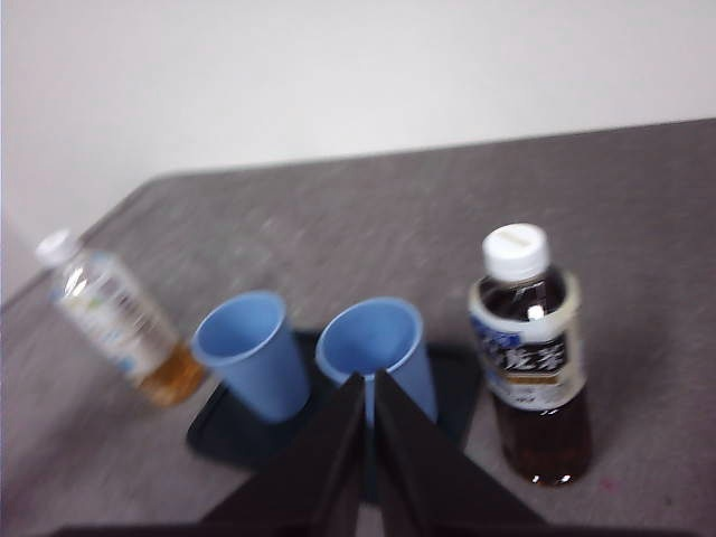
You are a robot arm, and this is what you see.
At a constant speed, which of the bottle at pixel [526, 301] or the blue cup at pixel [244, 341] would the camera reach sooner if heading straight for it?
the bottle

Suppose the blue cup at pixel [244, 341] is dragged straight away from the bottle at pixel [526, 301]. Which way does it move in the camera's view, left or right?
left

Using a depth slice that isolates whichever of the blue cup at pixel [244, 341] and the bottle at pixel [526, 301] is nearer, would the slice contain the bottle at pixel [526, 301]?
yes

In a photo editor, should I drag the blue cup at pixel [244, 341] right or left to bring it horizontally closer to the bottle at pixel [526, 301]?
right

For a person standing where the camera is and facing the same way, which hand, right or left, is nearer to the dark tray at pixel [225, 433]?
left

